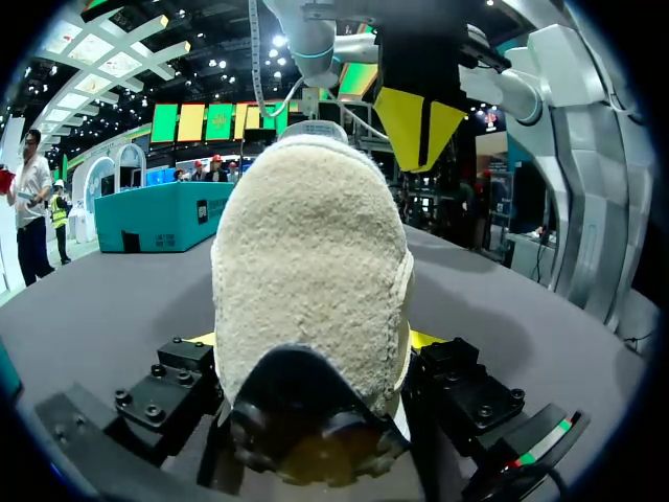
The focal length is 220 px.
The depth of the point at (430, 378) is 2.5 inches.
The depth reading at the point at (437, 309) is 8.0 inches.
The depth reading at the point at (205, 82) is 143.6 inches.
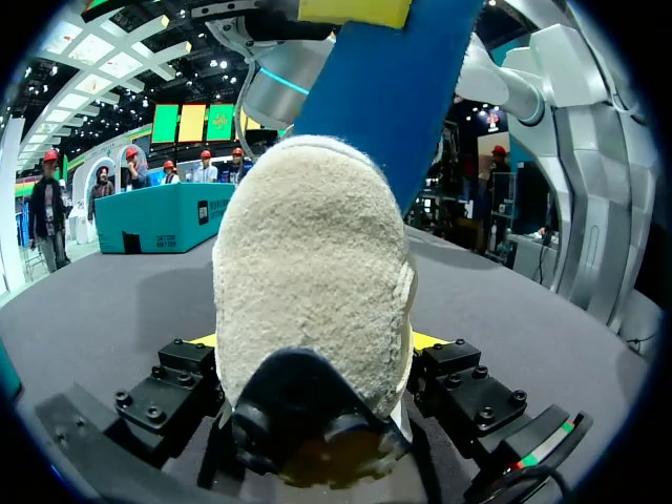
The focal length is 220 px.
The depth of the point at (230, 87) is 154.0 inches.
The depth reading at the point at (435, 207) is 107.3 inches.
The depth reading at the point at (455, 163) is 91.8 inches.
